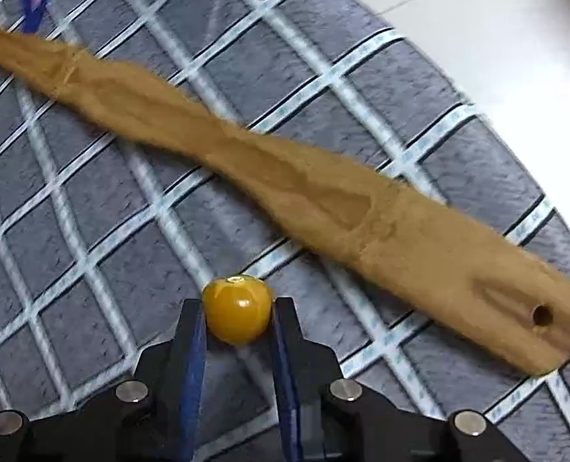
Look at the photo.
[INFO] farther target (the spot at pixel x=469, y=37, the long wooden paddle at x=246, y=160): the spot at pixel x=469, y=37
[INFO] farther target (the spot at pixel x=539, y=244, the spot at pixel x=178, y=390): the spot at pixel x=539, y=244
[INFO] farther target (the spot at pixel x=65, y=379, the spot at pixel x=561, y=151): the spot at pixel x=561, y=151
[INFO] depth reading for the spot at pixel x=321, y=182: 5.1 inches
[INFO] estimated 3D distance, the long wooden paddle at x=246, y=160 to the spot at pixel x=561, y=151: 29.1 inches
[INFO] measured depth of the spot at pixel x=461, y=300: 4.5 inches
